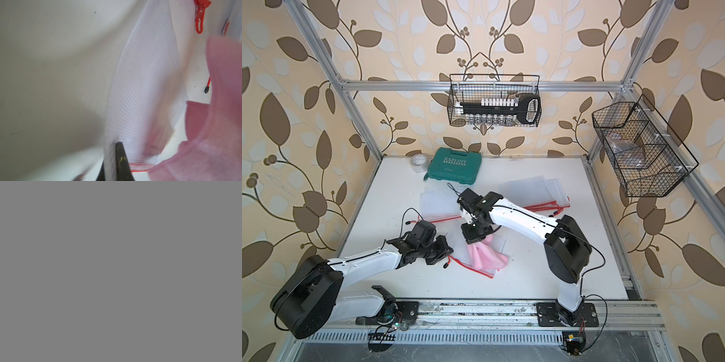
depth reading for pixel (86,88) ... 7 centimetres
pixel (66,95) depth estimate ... 7 centimetres
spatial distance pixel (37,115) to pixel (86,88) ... 3 centimetres
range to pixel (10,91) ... 5 centimetres
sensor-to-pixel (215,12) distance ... 17 centimetres
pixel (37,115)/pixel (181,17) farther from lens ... pixel (181,17)
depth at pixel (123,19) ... 7 centimetres
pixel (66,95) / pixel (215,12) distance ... 25 centimetres
